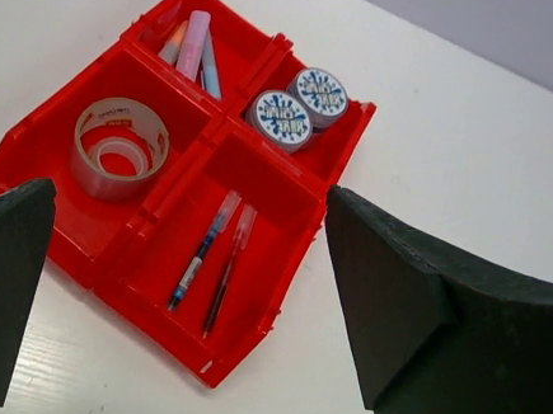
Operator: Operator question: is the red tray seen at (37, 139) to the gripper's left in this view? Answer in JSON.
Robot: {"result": true}
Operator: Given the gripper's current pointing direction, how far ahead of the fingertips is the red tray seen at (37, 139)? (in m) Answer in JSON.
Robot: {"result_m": 0.17}
